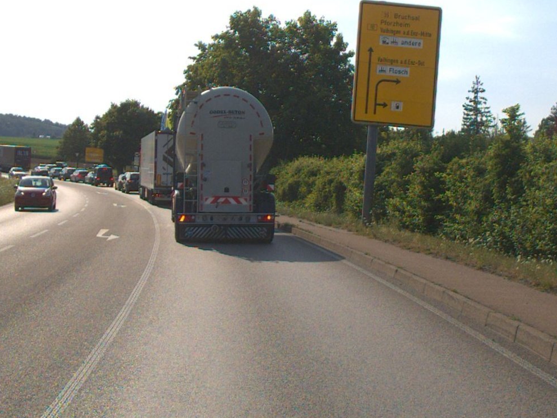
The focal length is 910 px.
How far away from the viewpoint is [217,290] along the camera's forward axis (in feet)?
44.1

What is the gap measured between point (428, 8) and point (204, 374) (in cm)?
2191

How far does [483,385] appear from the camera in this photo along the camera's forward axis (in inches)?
279

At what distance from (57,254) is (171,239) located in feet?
18.4

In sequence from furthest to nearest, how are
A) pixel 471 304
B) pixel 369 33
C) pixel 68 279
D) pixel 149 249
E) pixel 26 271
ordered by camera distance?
pixel 369 33, pixel 149 249, pixel 26 271, pixel 68 279, pixel 471 304

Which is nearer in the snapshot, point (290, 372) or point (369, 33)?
point (290, 372)

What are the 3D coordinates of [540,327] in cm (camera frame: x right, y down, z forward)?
(258, 110, 901)

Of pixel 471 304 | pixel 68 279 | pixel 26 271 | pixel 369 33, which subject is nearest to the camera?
pixel 471 304

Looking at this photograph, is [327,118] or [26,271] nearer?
[26,271]

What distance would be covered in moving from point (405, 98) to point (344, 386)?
21.2 m

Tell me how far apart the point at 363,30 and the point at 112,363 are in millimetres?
20825

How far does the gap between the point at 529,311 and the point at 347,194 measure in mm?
23428

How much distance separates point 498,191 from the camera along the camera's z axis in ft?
60.6

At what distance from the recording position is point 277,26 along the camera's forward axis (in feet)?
207

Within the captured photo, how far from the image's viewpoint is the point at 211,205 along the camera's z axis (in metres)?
22.4

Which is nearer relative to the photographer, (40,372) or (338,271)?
(40,372)

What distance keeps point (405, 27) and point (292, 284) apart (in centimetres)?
1513

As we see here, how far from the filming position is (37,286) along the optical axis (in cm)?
1326

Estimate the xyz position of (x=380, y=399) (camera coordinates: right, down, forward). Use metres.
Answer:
(0.74, 1.31, 6.65)

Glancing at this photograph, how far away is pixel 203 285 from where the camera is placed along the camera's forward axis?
44.6 ft

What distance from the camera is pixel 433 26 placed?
2738 centimetres

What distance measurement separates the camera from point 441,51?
27.3 m

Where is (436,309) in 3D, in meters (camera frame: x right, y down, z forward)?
(1.98, 1.19, 11.42)
